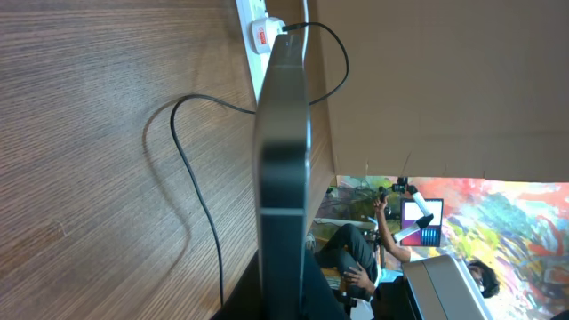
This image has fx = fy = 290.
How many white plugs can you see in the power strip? I can see one white plug in the strip.
Quick one: depth of the surface at [164, 144], in meters? Reply in plain English. It's about 0.318 m away.
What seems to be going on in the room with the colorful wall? Someone sitting at a workstation
What's the straight distance from the surface at [215, 114] over to the surface at [27, 147], in meters? Reply in plain English. About 0.219 m, straight-line.
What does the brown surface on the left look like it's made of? Wood or wood-look laminate
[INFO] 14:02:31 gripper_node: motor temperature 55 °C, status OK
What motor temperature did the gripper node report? The gripper node reported a motor temperature of 55 °C.
Could you estimate how far the spot located at [244, 12] is from the camera, in meters? Reply in plain English. 0.434 m.
how far is it the spot located at [283, 160] to the spot located at [244, 12]
Give it in meters. Reply in plain English. Straight line: 0.450 m.
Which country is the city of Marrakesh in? Marrakesh is in Morocco.
